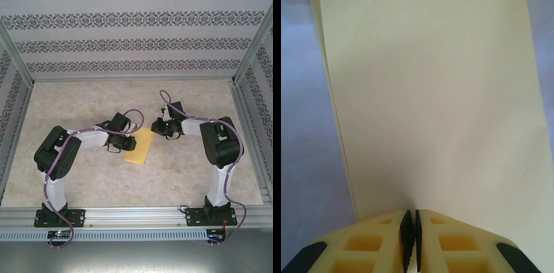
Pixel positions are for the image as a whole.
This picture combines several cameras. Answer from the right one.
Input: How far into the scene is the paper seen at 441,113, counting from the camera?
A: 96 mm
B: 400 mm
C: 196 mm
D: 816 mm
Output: A
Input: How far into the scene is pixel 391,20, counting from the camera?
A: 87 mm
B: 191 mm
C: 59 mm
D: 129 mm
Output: A
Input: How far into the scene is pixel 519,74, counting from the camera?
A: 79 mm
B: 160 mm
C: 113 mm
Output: C
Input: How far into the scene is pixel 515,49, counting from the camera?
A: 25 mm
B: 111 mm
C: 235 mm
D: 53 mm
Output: B
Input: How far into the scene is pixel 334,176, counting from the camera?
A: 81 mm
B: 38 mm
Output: A
